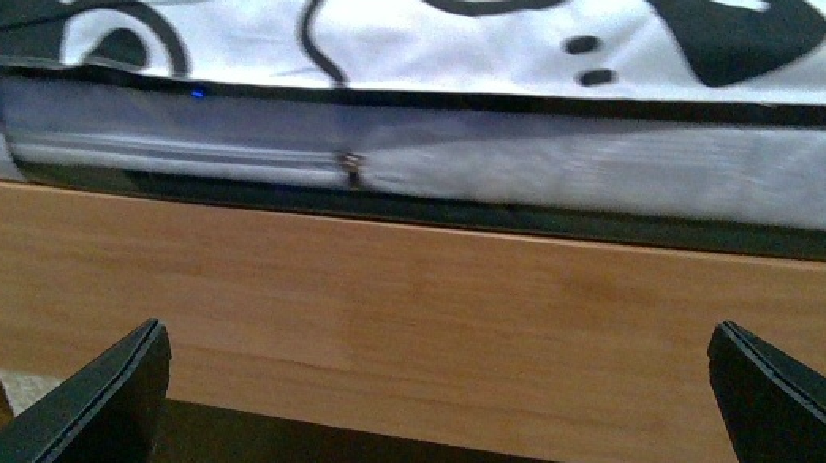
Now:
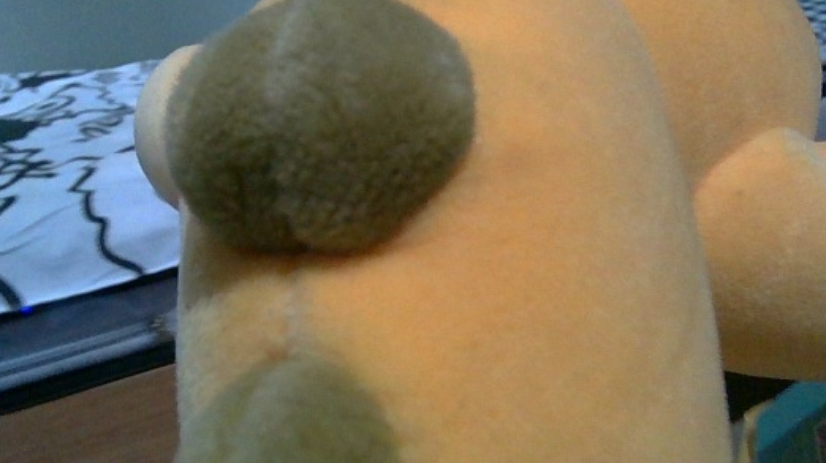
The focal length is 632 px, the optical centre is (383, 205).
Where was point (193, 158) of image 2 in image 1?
moved
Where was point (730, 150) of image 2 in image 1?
out of view
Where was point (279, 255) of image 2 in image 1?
moved
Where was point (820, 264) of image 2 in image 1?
out of view
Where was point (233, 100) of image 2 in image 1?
out of view
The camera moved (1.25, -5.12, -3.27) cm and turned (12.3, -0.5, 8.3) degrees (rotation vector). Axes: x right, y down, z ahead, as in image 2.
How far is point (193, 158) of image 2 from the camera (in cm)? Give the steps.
Match in image 1: it moved, so can't triangulate
Depth by eye ≈ 7.4 cm
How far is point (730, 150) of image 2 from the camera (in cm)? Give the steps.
Match in image 1: out of view, so can't triangulate
Depth by eye ≈ 12.1 cm
